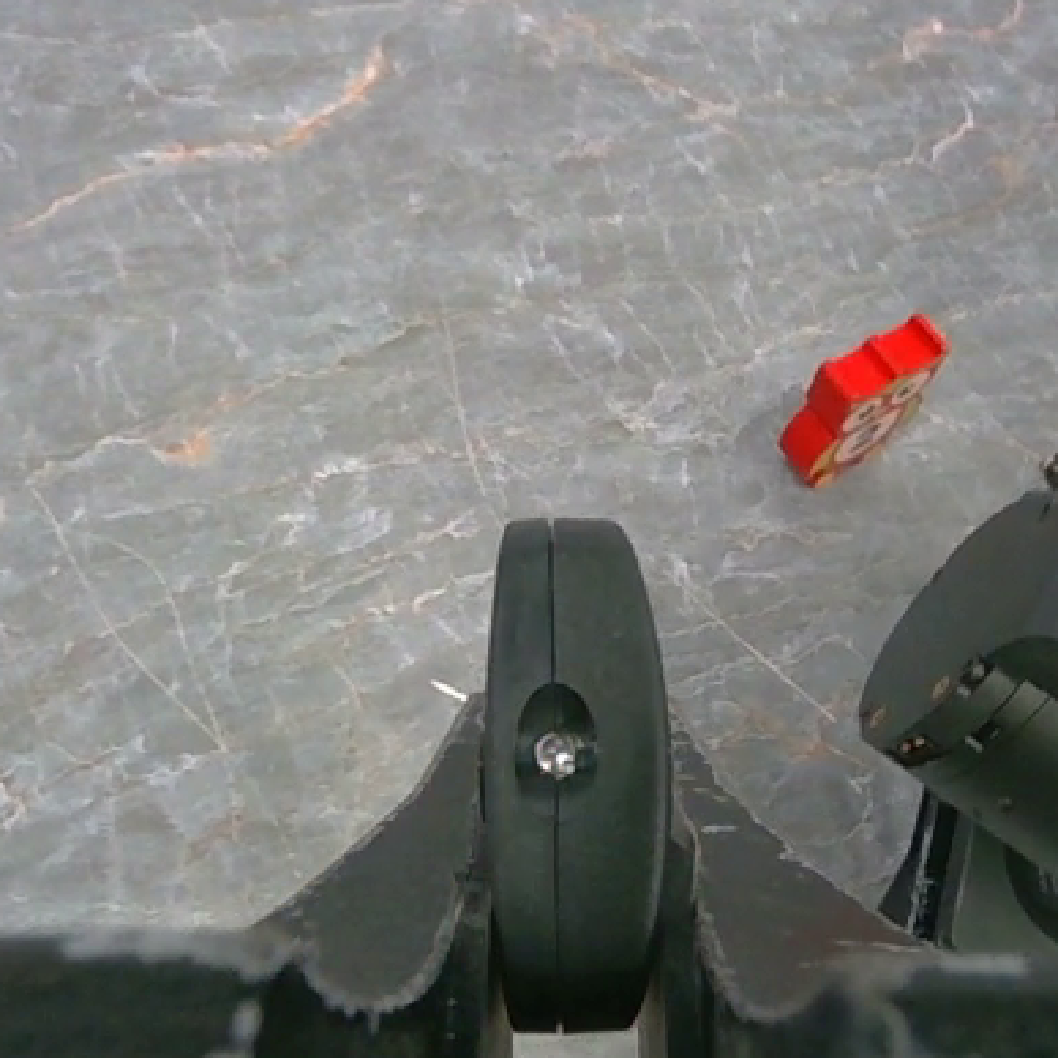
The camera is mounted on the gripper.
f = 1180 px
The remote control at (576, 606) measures 1.4cm across.
